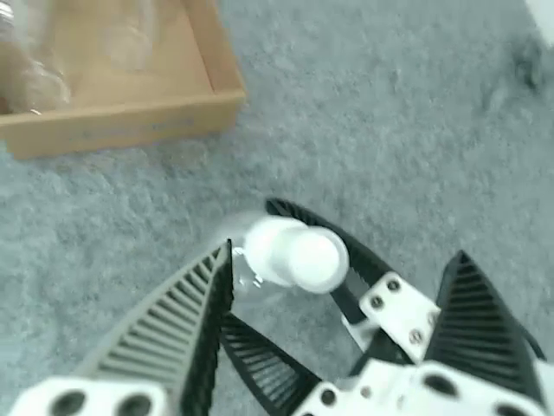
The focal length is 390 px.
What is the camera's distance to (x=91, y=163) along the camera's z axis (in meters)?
0.278

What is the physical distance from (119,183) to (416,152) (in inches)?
10.96

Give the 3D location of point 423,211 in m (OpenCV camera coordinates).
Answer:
(0.140, 0.001, 0.371)

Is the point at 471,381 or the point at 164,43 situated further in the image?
the point at 164,43

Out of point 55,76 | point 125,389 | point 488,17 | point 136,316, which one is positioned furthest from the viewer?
point 488,17

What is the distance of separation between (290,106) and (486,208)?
0.228 meters

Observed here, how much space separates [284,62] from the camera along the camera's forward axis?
1.197ft

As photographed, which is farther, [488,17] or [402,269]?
[488,17]

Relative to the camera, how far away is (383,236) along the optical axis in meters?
0.346

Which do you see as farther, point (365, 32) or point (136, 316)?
point (365, 32)

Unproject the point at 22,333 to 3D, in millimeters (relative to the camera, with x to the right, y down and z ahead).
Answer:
(-151, 73, 232)

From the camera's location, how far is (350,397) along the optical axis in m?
0.129

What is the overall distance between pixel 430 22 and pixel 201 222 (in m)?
0.379

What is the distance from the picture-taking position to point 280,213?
18.4cm

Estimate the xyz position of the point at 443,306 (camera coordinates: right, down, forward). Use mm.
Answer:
(45, 26, 106)

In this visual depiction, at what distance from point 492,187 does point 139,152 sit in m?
0.353

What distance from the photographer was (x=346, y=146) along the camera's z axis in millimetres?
361

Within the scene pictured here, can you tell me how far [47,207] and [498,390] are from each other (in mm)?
273

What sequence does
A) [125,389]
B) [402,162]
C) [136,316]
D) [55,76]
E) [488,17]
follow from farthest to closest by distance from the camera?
1. [488,17]
2. [402,162]
3. [55,76]
4. [136,316]
5. [125,389]

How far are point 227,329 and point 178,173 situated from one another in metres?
0.170

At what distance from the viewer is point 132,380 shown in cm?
8.0

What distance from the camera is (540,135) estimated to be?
1.569ft

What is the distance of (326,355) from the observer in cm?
29.7
